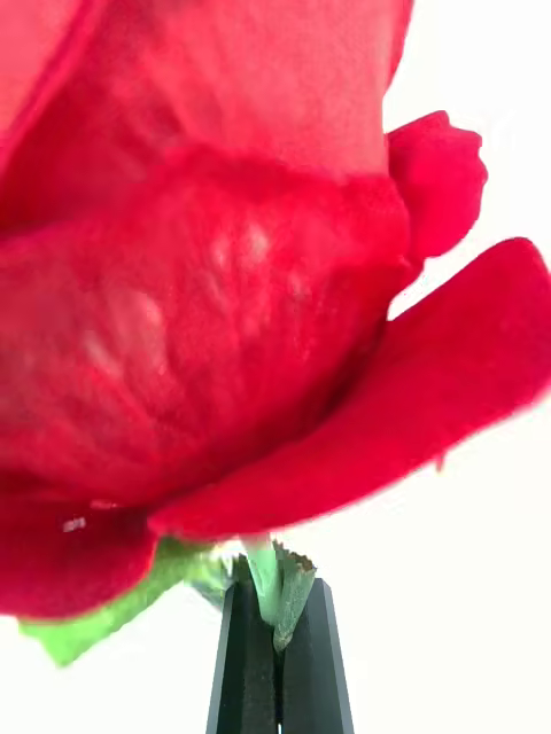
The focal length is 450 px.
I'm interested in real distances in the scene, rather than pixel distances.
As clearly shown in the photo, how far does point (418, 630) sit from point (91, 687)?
0.170 meters

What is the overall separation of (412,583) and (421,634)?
0.118 ft

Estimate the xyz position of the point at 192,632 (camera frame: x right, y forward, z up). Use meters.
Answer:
(-0.038, 0.217, -0.128)

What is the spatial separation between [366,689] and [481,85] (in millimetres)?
275

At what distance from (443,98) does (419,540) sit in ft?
0.564

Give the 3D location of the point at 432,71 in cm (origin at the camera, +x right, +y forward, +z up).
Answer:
(4.8, 13.3, 8.8)

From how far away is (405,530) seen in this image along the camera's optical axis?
0.648 ft

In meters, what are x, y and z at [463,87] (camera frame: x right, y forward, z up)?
(0.058, 0.134, 0.085)

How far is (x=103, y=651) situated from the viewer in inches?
8.72

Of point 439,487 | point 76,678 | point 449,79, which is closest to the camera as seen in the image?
point 449,79

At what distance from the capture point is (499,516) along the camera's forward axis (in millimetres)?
196

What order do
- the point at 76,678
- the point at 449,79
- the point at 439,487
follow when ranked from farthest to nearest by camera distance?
the point at 76,678
the point at 439,487
the point at 449,79

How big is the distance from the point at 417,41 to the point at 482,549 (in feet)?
0.652

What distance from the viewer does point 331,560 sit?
0.663 ft

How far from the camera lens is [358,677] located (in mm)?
232

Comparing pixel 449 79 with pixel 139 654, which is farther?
pixel 139 654

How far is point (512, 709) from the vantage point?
0.802 feet

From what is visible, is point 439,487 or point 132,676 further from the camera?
point 132,676

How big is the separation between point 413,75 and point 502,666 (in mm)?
273

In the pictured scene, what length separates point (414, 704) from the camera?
0.241 meters

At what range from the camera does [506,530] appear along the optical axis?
198 millimetres

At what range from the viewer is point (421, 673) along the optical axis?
23.2cm

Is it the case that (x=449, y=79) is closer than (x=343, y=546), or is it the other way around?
(x=449, y=79)
